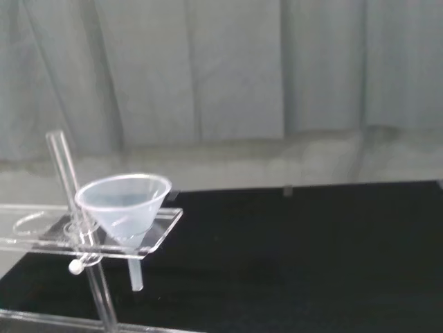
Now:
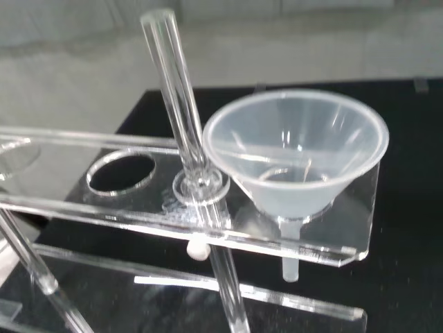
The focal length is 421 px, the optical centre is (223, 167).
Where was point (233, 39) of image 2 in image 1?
[168, 161]
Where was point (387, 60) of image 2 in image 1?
[290, 179]
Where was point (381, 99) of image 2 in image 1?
[258, 200]
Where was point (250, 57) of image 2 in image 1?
[183, 176]
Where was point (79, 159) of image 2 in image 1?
[11, 218]
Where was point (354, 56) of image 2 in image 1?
[264, 175]
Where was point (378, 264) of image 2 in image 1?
[228, 306]
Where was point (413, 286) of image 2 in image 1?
[247, 318]
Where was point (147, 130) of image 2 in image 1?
hidden
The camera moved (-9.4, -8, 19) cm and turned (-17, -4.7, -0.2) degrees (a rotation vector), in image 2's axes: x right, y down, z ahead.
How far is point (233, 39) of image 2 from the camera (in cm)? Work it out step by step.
Match in image 1: (168, 161)
Lens distortion: small
With the camera's turn undone = (168, 161) rotated by (17, 4.7, 0.2) degrees = (201, 32)
Parallax in x = 201 - 233 = -32 px
Pixels from centre = 201 - 223 = -22 px
Depth = (focal length * move right - pixels from centre * move ahead) / parallax = (421 * (-9.4) - (-22) * 19) / (-32) = (-3957.4 - (-418)) / (-32) = -3539.4 / (-32) = 110.6 cm
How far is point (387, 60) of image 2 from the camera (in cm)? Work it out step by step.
Match in image 1: (290, 179)
Lens distortion: small
With the camera's turn undone = (290, 179) rotated by (17, 4.7, 0.2) degrees = (330, 51)
Parallax in x = 330 - 387 = -57 px
Pixels from centre = 330 - 223 = 107 px
Depth = (focal length * move right - pixels from centre * move ahead) / parallax = (421 * (-9.4) - 107 * 19) / (-57) = (-3957.4 - 2033) / (-57) = -5990.4 / (-57) = 105.1 cm
